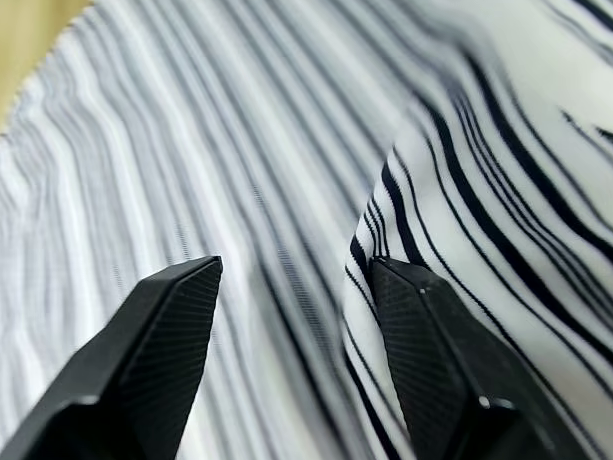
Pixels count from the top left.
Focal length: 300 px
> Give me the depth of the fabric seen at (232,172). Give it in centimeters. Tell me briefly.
Approximately 13.0 cm.
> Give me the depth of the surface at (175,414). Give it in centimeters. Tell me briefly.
Approximately 6.4 cm.
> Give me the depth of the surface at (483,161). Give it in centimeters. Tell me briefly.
Approximately 9.0 cm.
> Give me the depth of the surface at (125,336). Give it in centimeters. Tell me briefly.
Approximately 5.5 cm.
